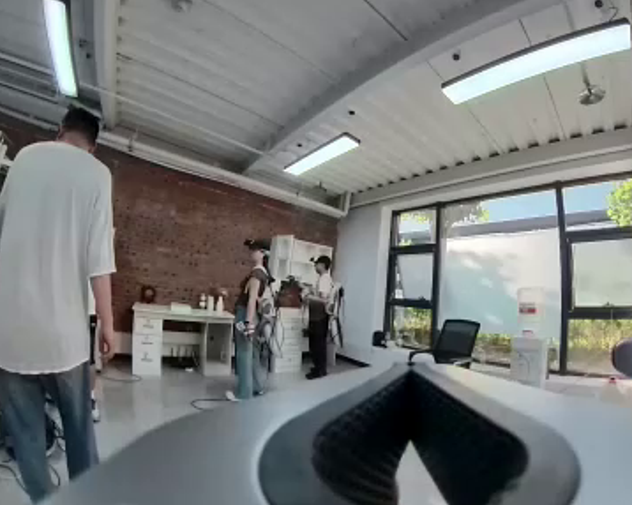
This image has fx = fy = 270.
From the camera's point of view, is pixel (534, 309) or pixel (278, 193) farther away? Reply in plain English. Pixel (278, 193) sits farther back.
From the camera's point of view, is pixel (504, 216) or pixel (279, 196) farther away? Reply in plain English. Pixel (279, 196) sits farther back.
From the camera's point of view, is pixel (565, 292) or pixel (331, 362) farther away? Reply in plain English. Pixel (331, 362) sits farther back.
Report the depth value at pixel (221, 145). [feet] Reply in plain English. It's 10.9 ft away.
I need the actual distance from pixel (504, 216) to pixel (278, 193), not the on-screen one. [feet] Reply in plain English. My estimate is 10.0 ft.
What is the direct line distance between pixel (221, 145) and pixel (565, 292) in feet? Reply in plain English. I'd say 14.1 ft.
